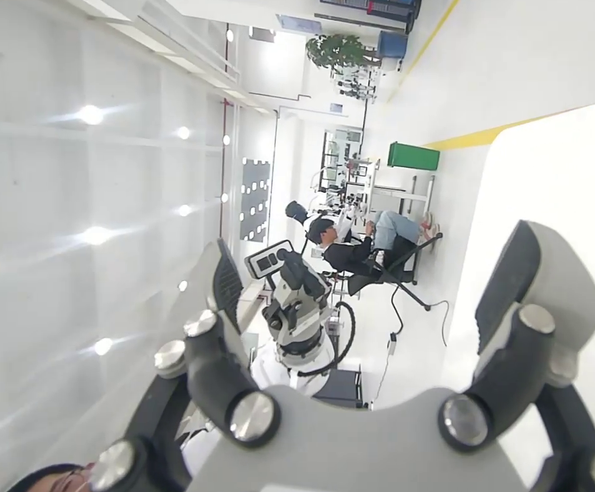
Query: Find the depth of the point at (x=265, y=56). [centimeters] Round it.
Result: About 691 cm
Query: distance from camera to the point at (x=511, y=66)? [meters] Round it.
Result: About 1.31 m
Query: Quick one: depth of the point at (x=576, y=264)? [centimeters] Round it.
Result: About 7 cm
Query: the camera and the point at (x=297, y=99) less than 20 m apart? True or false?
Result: True
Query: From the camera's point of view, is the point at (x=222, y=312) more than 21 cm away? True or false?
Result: False
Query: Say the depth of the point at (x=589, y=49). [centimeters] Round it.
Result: About 80 cm
